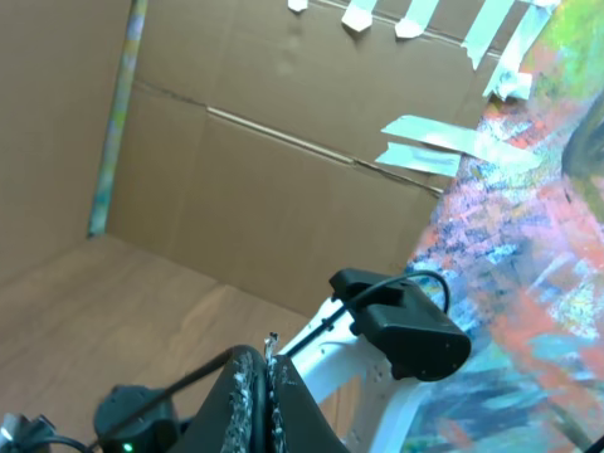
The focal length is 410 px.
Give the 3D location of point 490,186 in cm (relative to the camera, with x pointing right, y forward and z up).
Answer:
(42.9, 97.7, 9.1)

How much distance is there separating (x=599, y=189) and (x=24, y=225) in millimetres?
1257

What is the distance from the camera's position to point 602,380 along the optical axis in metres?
1.09

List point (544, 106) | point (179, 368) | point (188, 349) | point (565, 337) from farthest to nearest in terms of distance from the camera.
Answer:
point (565, 337) → point (544, 106) → point (188, 349) → point (179, 368)

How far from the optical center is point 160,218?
3.620 ft

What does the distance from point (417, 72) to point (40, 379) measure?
949 millimetres

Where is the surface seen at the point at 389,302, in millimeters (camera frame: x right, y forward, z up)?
(88, 425, -77)

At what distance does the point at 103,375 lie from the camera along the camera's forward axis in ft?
2.31

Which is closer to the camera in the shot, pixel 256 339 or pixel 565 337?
pixel 256 339

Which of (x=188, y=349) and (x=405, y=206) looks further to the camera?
(x=405, y=206)

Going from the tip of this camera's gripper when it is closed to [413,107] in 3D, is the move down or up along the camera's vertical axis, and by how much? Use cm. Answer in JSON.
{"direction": "up", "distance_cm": 30.0}

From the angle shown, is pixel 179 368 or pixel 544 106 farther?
pixel 544 106

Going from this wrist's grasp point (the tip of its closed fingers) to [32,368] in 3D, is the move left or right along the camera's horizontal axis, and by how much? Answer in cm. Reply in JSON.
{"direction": "left", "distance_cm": 45.7}

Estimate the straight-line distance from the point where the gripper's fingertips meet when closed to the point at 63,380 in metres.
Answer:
0.74

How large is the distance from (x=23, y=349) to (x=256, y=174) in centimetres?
62.2

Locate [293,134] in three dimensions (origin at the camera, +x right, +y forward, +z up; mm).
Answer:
(-22, 988, 223)

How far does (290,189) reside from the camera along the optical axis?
1030mm

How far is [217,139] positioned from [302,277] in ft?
1.39

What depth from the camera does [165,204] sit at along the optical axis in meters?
1.09

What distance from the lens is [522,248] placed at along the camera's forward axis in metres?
1.01

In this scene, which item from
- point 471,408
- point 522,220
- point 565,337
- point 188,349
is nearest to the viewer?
point 188,349

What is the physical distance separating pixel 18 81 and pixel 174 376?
0.61 meters

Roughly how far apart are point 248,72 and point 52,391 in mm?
769

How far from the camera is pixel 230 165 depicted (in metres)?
1.03

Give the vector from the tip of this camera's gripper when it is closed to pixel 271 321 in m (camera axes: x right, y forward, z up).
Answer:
(-0.072, 0.949, -0.209)

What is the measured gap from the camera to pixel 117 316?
33.63 inches

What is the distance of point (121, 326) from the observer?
32.74 inches
